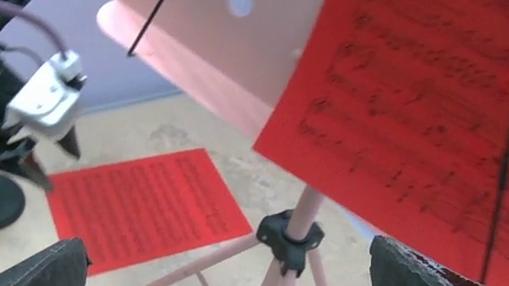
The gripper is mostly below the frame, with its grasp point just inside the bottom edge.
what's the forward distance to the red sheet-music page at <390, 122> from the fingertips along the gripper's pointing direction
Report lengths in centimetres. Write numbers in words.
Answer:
Fourteen centimetres.
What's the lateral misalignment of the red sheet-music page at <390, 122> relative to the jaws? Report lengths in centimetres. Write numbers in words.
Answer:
Right: nine centimetres.
